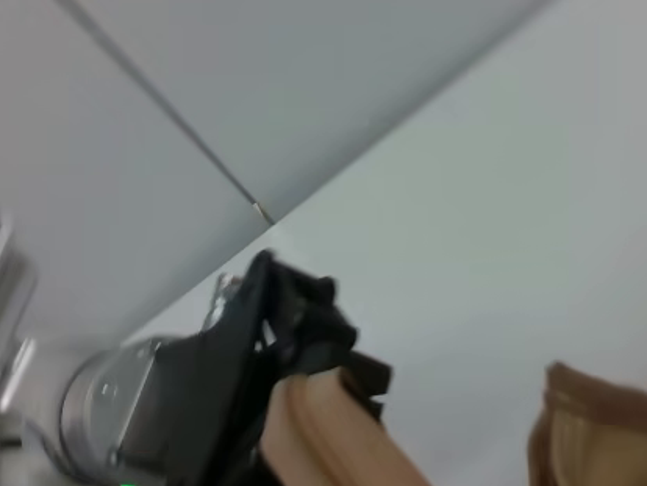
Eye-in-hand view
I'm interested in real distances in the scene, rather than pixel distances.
Input: Please give distance of point (205, 480) from point (544, 69).
Output: 53 cm.
Input: Please give distance of point (33, 160) from point (643, 180).
Output: 45 cm.
Input: Please give distance of point (371, 349) from point (136, 430).
Output: 29 cm.
